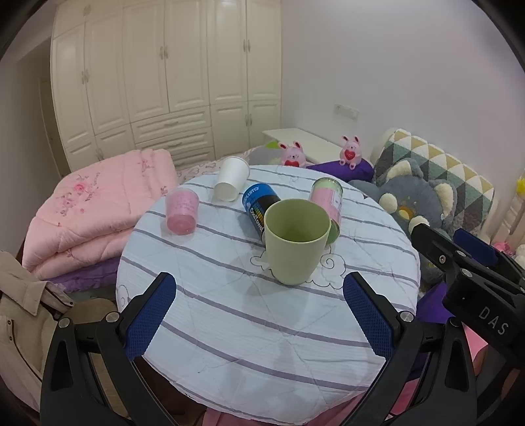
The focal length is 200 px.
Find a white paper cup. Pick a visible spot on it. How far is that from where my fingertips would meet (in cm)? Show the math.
Where the fingertips would meet: pixel (257, 268), depth ≈ 13.1 cm
White paper cup: pixel (231, 179), depth ≈ 41.0 cm
Forward = object depth - fingertip depth = 41.0 - 13.1 = 27.9 cm
Right of the fingertips ≈ -5.4 cm
Down from the fingertips ≈ -11.0 cm
Distance = √(forward² + right² + down²) = √(27.9² + (-5.4)² + (-11.0)²) = 30.5 cm
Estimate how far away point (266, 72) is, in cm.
169.3
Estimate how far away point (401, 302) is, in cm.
22.3
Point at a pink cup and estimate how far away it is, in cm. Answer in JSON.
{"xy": [182, 211], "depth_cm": 32.8}
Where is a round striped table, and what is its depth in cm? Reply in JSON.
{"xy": [230, 328], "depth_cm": 21.6}
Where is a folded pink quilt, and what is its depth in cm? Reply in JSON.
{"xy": [92, 210], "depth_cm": 66.4}
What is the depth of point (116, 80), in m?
1.14
